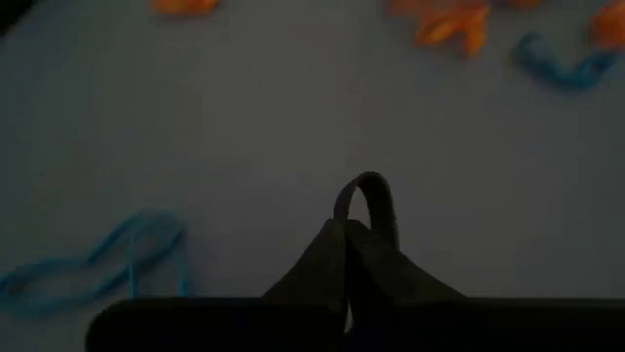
<question>How far off is the point at (338, 59) from whoever took this picture?
1: 4 inches
2: 2 inches
3: 8 inches</question>
<answer>3</answer>
<question>What's the range from the camera to the point at (546, 116)?
1: 14 inches
2: 7 inches
3: 2 inches
4: 4 inches</question>
<answer>2</answer>
<question>Camera distance of the point at (474, 92)?
1: 2 inches
2: 4 inches
3: 8 inches
4: 1 inch</question>
<answer>3</answer>
<question>Depth-wise, the point at (43, 51) or the point at (98, 255): which comes first?
1: the point at (98, 255)
2: the point at (43, 51)</question>
<answer>1</answer>
<question>Which object has the greater depth, the point at (77, 295) or the point at (133, 95)?
1: the point at (77, 295)
2: the point at (133, 95)</question>
<answer>2</answer>
<question>How far apart are the point at (77, 295) and the point at (338, 59) in real space, point to point?
1: 7 inches
2: 5 inches</question>
<answer>1</answer>
